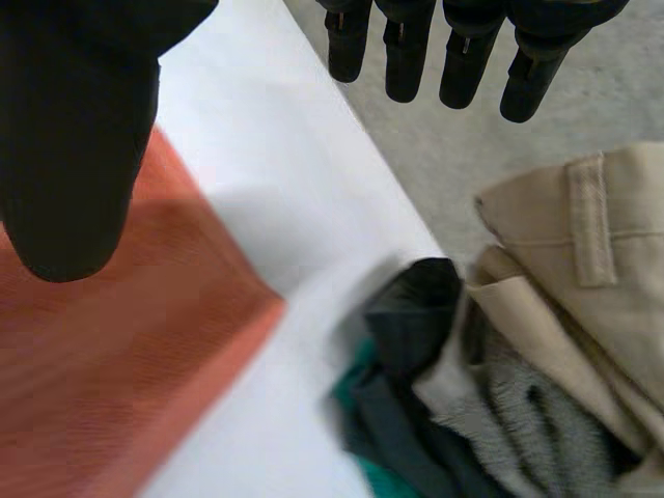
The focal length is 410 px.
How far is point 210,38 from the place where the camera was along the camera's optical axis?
38.0cm

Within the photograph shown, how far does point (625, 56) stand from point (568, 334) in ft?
1.517

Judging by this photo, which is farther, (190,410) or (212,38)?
(212,38)

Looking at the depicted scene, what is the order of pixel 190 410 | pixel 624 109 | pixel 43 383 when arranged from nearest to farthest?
pixel 43 383 < pixel 190 410 < pixel 624 109

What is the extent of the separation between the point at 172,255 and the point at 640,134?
55.5cm

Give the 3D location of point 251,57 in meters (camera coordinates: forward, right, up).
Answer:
(0.432, -0.082, 0.200)

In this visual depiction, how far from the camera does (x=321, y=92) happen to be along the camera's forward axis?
548 mm

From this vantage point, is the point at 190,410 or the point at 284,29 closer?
the point at 190,410

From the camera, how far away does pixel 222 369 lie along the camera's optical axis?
0.221 meters

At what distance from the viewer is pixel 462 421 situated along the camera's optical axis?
204 millimetres

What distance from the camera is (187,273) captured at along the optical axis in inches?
9.14

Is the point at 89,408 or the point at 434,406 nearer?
the point at 89,408

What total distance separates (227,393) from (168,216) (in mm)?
107

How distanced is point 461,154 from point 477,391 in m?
0.445

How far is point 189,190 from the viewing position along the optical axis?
26.4 cm

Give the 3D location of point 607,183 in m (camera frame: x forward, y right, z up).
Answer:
(0.168, 0.116, 0.026)

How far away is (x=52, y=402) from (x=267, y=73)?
38.3 cm

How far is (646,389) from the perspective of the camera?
0.532ft

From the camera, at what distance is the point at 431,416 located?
21.3 centimetres

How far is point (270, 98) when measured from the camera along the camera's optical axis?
41.9cm

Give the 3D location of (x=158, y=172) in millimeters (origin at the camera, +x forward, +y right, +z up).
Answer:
(251, -105, 45)

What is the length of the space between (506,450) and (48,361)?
214 mm

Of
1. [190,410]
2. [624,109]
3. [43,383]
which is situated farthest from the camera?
[624,109]
